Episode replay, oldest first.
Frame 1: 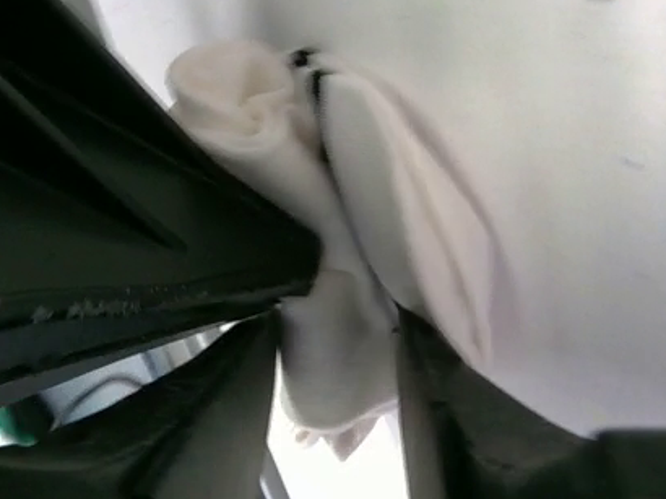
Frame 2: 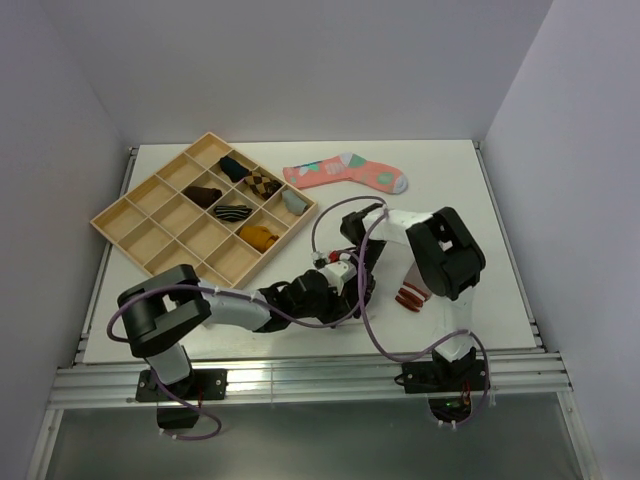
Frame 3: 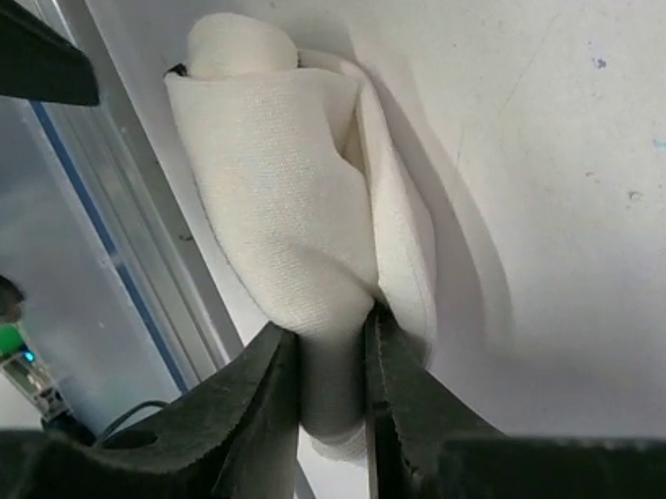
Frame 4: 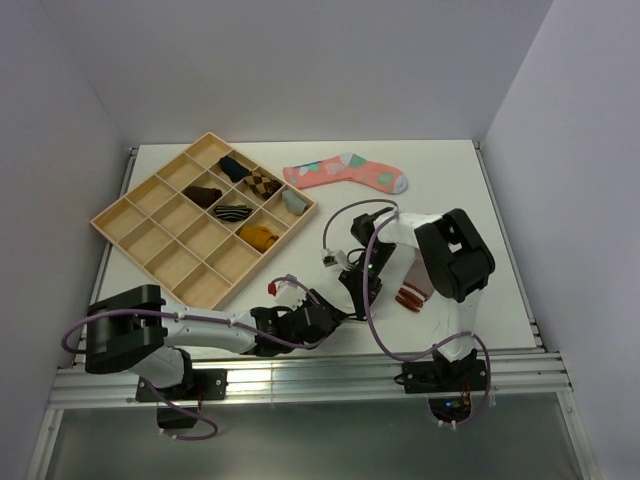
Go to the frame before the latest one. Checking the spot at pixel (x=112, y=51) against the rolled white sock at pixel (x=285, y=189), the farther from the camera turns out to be the spot at pixel (x=112, y=51).
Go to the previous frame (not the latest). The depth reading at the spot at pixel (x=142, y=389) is 38.2 centimeters.
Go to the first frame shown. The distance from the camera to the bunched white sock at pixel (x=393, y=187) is 12.2 centimeters.
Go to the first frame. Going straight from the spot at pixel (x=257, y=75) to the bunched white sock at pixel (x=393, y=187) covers 3.8 centimeters.
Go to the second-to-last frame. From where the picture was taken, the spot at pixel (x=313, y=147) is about 10.8 centimeters away.
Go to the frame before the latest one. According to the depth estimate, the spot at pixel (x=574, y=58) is 8.7 centimeters from the camera.
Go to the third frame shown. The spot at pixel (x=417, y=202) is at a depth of 12.0 centimeters.
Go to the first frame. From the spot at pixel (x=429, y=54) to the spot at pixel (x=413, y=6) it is 0.8 centimeters.
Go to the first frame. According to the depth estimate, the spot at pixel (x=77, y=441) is 7.4 centimeters from the camera.
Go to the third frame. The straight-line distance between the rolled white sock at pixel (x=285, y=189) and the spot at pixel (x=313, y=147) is 0.9 centimeters.
